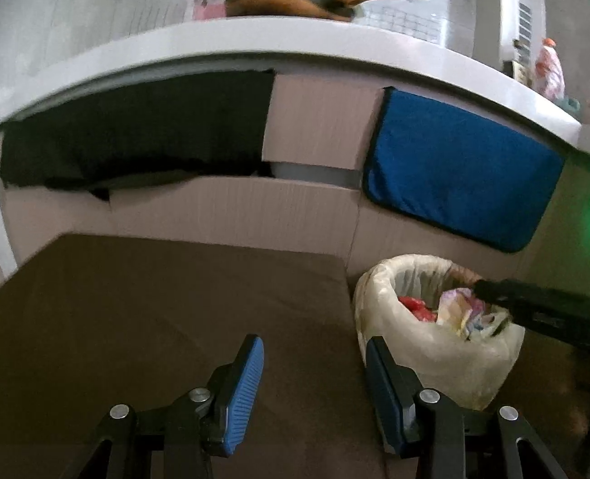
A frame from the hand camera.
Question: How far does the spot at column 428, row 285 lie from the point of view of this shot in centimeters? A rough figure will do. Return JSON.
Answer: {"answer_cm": 43}

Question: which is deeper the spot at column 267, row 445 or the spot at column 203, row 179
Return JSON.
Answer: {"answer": "spot at column 203, row 179"}

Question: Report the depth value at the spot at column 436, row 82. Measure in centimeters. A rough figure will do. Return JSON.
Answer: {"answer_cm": 31}

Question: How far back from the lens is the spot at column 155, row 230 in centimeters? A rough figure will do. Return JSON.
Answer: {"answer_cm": 45}

